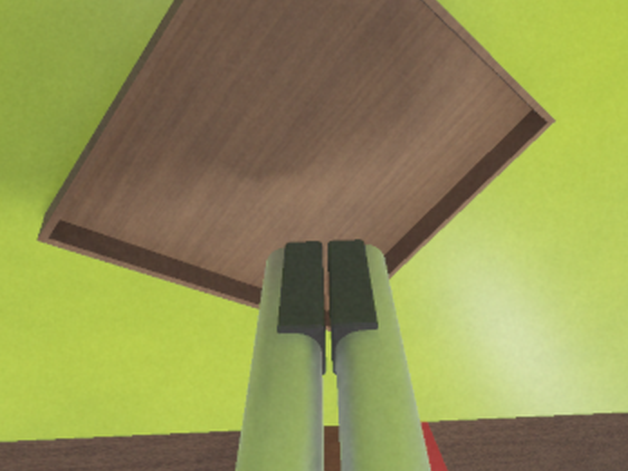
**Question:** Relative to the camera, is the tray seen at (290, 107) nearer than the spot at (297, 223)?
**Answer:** yes

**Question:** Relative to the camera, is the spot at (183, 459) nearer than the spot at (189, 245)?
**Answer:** no

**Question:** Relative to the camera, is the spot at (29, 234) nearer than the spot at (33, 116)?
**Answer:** no

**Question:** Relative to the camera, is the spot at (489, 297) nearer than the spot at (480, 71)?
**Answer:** no

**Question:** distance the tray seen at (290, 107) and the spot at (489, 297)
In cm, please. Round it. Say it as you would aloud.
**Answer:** fifteen centimetres

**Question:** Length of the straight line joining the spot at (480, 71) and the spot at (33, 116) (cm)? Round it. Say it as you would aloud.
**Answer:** thirteen centimetres

